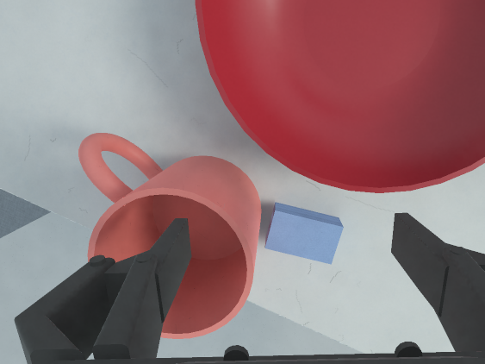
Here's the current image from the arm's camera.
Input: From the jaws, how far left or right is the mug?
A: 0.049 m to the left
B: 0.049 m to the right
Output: A: 0.049 m to the left
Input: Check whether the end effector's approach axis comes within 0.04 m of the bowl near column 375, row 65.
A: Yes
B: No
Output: B: No
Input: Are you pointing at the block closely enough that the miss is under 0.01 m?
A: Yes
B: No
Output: B: No
